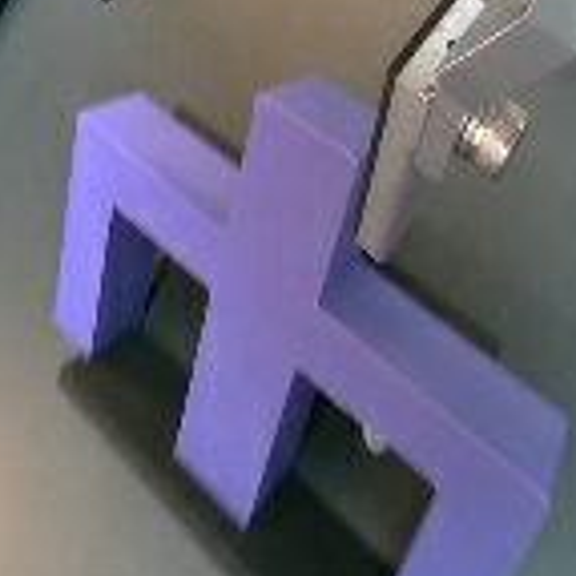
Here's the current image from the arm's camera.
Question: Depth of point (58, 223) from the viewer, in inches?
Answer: 10.8 inches

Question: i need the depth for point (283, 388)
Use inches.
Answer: 7.2 inches

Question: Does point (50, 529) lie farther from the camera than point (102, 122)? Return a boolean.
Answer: True

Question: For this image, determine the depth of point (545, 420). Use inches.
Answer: 6.8 inches

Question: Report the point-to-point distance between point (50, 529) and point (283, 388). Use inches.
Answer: 4.9 inches

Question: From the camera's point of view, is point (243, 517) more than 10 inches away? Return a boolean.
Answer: False

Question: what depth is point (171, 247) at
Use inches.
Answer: 7.5 inches

